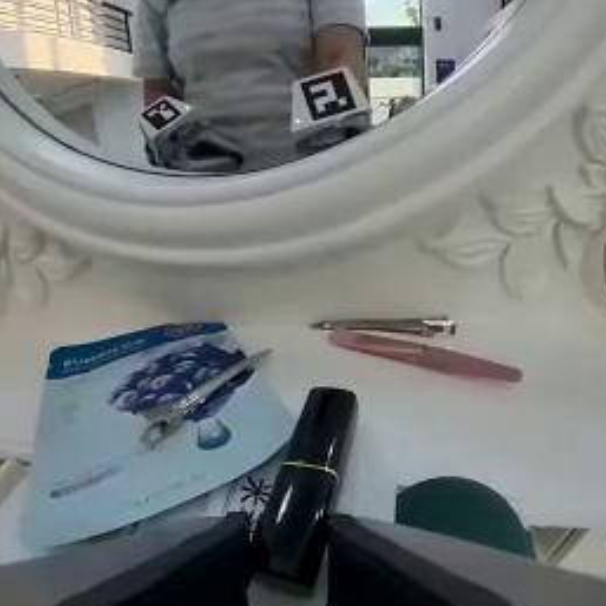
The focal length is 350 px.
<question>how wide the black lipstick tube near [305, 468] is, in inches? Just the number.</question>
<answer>0.9</answer>
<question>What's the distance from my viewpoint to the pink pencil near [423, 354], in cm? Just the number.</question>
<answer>18.3</answer>
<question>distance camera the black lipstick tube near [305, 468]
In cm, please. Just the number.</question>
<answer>12.1</answer>
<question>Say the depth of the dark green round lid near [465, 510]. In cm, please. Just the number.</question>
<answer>10.4</answer>
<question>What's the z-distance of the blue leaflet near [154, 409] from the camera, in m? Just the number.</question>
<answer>0.161</answer>
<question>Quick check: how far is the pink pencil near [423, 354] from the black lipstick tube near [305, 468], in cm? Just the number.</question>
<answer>9.8</answer>
